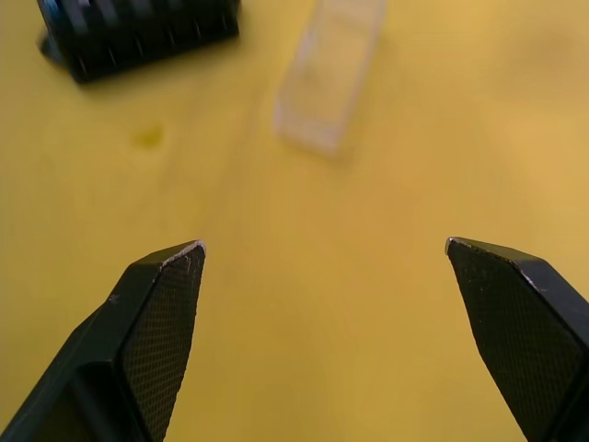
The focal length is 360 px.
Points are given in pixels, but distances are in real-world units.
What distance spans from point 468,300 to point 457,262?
11 millimetres

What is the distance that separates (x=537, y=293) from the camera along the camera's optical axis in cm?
6.6

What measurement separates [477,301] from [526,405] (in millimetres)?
25

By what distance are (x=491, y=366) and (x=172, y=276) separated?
0.075 metres

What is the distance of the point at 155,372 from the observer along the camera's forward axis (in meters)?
0.067

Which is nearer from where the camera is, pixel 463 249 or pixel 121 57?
pixel 463 249

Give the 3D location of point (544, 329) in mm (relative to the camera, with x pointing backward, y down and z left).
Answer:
(-64, 20, -45)

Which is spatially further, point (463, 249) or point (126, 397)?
point (463, 249)

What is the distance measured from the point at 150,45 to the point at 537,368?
8.28 inches

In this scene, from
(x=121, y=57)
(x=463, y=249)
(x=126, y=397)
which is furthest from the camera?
(x=121, y=57)

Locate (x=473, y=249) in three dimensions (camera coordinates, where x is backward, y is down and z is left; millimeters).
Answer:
(-90, 7, -45)

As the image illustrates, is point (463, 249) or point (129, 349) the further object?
point (463, 249)

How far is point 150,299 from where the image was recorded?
0.066 metres

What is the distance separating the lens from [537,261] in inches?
2.91

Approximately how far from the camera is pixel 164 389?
0.070 m

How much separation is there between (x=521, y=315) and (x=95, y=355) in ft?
0.255

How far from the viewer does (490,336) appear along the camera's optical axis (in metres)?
0.082

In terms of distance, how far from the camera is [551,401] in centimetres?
6.3

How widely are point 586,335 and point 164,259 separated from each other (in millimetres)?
80

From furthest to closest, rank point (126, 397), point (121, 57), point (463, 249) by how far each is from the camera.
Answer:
point (121, 57), point (463, 249), point (126, 397)

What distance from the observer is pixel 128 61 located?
18.9cm

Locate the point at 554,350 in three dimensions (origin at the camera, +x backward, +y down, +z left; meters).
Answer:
(-0.062, 0.023, -0.045)

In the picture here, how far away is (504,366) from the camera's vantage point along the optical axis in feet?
0.251
